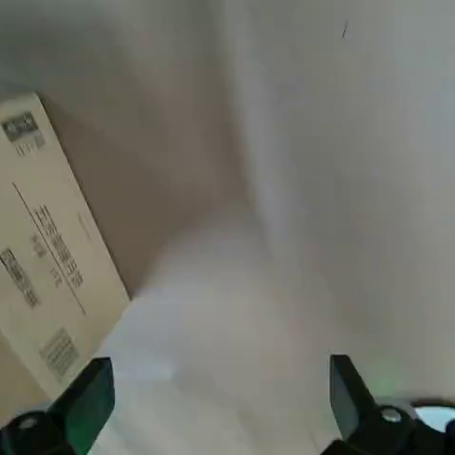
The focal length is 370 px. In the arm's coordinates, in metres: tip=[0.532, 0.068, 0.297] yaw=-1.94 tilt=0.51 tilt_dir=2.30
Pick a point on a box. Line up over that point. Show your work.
Box: pixel (42, 244)
Where the gripper would land: (303, 140)
Gap right in the image ≈ -0.258 m
Gap up in the image ≈ -0.092 m
Image right, in the arm's axes = (cos(yaw), sin(yaw)) = (cos(-1.94), sin(-1.94)) = (-0.361, -0.933)
Image up, in the arm's axes = (-sin(yaw), cos(yaw)) = (0.933, -0.361)
Move = gap right × image right + gap up × image up = -0.258 × (-0.361, -0.933) + (-0.092) × (0.933, -0.361) = (0.007, 0.274) m
Target = tip + move = (0.532, 0.068) + (0.007, 0.274) = (0.539, 0.342) m
Length of the move = √(0.007² + 0.274²) = 0.274 m
Lined up already (within 0.02 m)? 0.274 ≥ 0.02, so no
